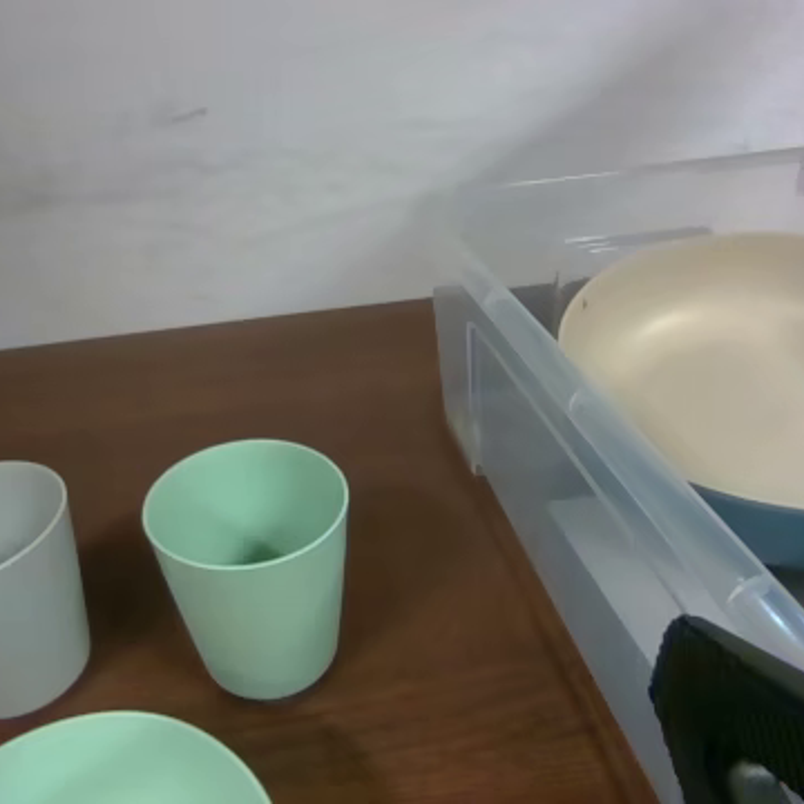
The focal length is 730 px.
the mint-green cup at (x=249, y=503) length estimate (inches)	4.0
the mint-green cup at (x=249, y=503) width (real) (inches)	2.5
measured depth of the mint-green cup at (x=249, y=503) (inches)	12.4
